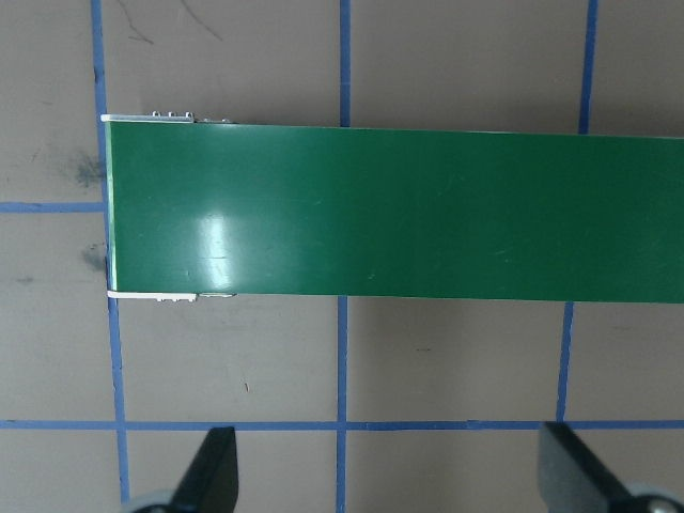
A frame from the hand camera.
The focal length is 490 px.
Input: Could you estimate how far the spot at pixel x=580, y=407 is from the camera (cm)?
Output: Its depth is about 54 cm.
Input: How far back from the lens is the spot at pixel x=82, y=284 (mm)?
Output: The camera is 514 mm from the spot at pixel x=82, y=284.
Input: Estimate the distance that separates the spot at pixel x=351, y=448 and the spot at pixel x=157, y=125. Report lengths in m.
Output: Best guess: 0.38 m.
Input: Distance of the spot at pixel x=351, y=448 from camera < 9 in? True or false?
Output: false
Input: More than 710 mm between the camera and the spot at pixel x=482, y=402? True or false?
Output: false
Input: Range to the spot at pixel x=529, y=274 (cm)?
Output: It's 45 cm away.
